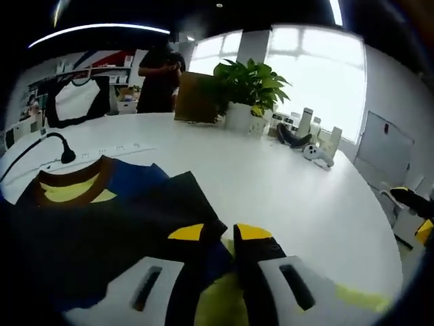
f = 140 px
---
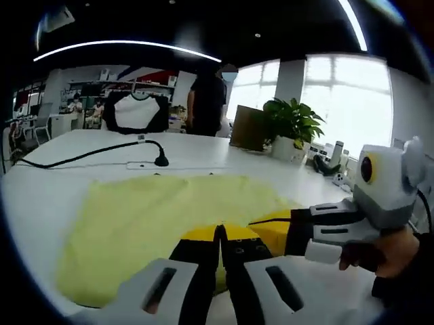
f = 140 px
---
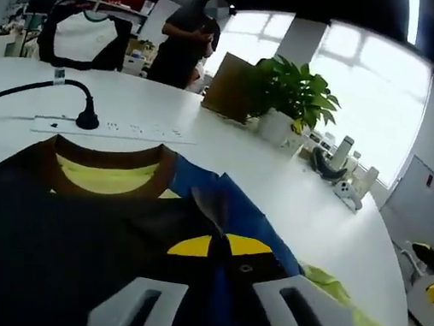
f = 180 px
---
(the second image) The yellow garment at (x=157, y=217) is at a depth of 15.0 centimeters.
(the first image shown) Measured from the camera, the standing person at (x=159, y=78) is 114.0 centimeters away.
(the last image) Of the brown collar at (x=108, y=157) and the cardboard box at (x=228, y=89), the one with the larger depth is the cardboard box.
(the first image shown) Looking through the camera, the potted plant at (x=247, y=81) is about 54.9 centimeters away.
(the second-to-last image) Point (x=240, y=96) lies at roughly 368.6 centimeters from the camera.
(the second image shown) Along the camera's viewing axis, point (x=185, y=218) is 16.3 centimeters out.
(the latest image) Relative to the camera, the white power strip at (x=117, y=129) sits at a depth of 24.1 centimeters.
